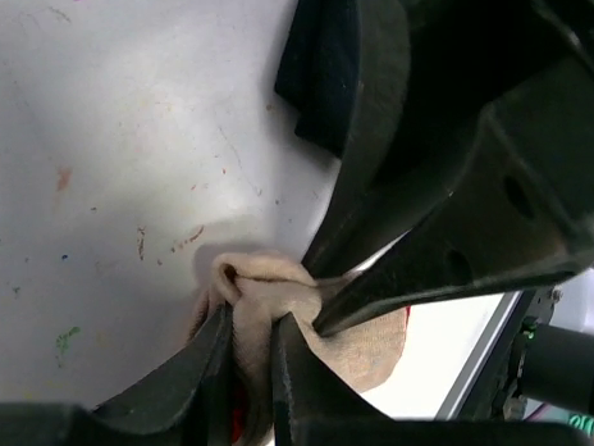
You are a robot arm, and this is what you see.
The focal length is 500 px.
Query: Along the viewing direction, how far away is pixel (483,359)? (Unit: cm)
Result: 37.1
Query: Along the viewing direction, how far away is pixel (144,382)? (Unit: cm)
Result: 8.6
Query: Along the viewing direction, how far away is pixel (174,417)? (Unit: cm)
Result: 6.7
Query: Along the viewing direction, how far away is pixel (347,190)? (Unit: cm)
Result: 12.5
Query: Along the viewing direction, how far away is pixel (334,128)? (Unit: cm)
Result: 17.4
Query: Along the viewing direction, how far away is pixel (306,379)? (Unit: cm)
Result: 8.8
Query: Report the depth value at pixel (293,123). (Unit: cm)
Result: 17.6
